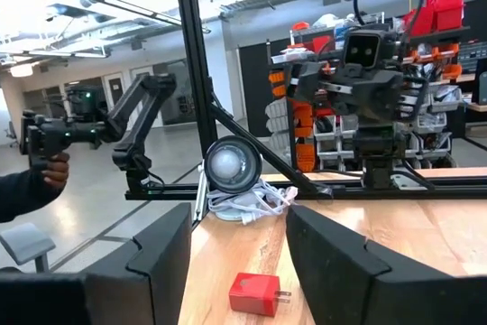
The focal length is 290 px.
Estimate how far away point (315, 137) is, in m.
2.65
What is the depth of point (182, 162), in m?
3.88
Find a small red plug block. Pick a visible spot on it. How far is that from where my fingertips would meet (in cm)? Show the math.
Where the fingertips would meet: at (237, 212), depth ~ 10.9 cm
Small red plug block: at (253, 293), depth ~ 35.5 cm
Forward = object depth - fingertip depth = 35.5 - 10.9 = 24.6 cm
Right of the fingertips ~ 4.4 cm
Down from the fingertips ~ 14.2 cm
Distance = sqrt(forward**2 + right**2 + down**2) = sqrt(24.6**2 + 4.4**2 + 14.2**2) = 28.7 cm
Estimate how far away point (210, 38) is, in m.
5.08
